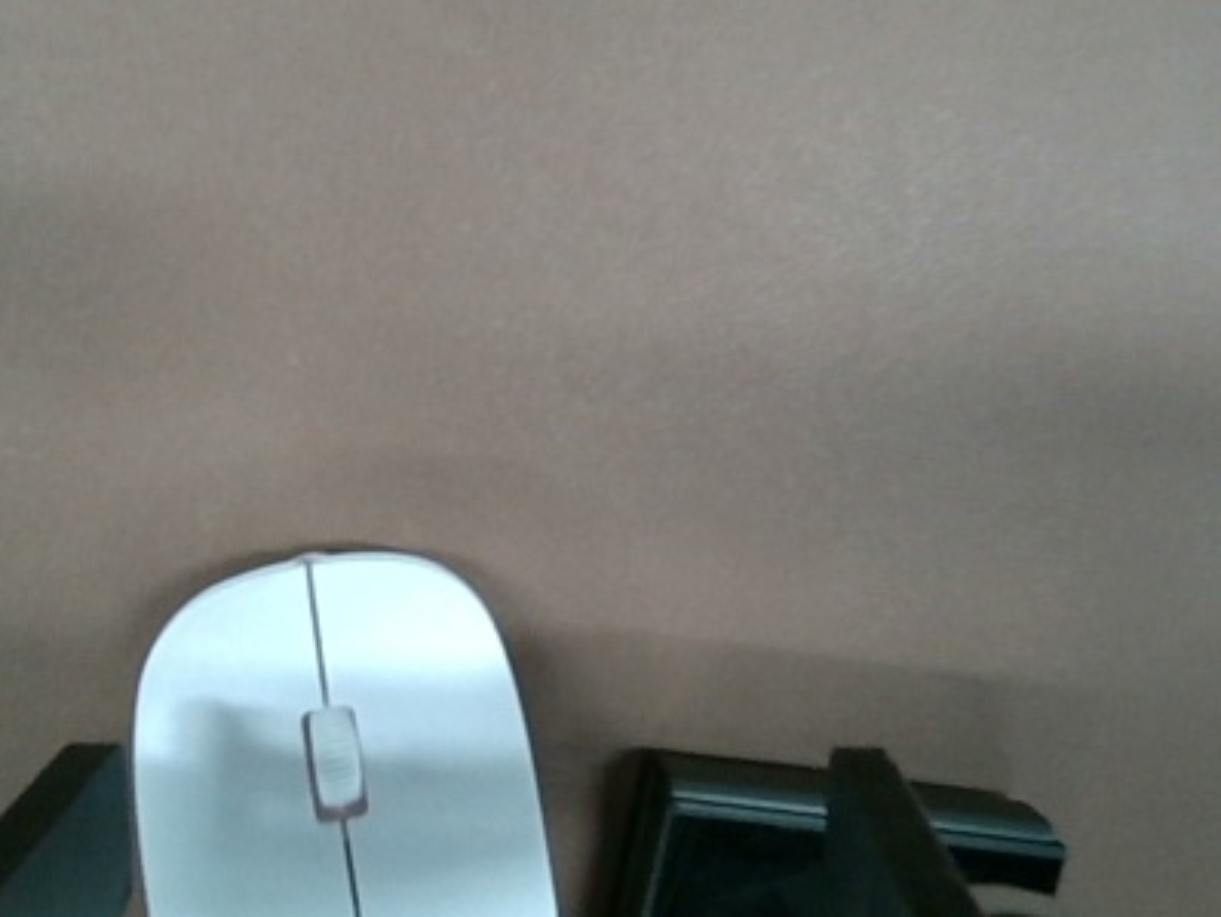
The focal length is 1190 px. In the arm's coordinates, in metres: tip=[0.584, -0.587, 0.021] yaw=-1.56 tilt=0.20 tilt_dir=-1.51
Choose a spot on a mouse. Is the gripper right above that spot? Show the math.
Mouse: at (348, 890)
Where the gripper would land: (473, 799)
Offset right in the image: about -0.018 m
Offset up in the image: about -0.011 m
Image right, in the arm's axes = (cos(yaw), sin(yaw)) = (cos(-1.56), sin(-1.56)) = (0.011, -1.000)
Image up, in the arm's axes = (-sin(yaw), cos(yaw)) = (1.000, 0.011)
Move = offset right * image right + offset up * image up = -0.018 * (0.011, -1.000) + (-0.011) * (1.000, 0.011) = (-0.011, 0.018) m
New position = tip + move = (0.584, -0.587) + (-0.011, 0.018) = (0.573, -0.569) m
Distance to move = sqrt((-0.011)^2 + 0.018^2) = 0.021 m
Lined up (within 0.02 m)? 0.021 >= 0.02, so no
